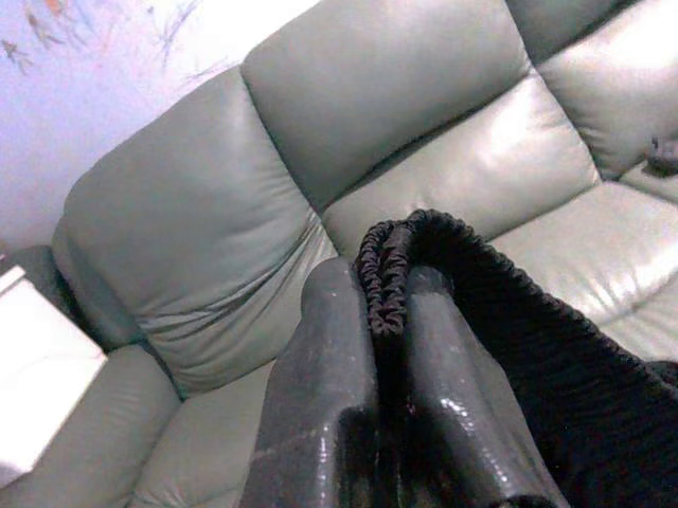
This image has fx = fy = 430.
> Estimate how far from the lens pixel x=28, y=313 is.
831 millimetres.
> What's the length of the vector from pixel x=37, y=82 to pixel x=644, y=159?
Somewhere around 1183 millimetres.
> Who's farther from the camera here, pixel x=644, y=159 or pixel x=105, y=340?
The more distant is pixel x=105, y=340.
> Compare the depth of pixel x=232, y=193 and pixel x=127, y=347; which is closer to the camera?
The closer one is pixel x=232, y=193.
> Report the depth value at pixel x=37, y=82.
It's roughly 903 millimetres from the lens.
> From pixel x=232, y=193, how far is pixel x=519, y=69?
I'd say 574 millimetres.
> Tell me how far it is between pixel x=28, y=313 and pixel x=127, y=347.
The distance is about 199 millimetres.
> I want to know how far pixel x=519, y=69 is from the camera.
I'd estimate 774 millimetres.
